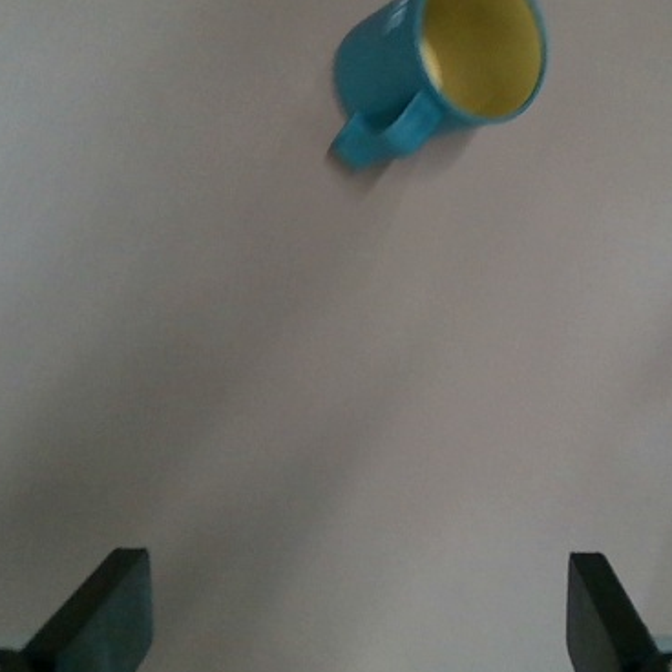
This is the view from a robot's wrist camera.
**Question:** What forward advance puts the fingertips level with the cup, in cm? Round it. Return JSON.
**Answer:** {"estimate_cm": 27}

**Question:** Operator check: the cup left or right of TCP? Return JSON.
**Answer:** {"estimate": "right"}

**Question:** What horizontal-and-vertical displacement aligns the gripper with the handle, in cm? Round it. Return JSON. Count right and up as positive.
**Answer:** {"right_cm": -1, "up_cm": 13}

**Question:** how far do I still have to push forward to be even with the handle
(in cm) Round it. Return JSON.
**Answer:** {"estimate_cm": 23}

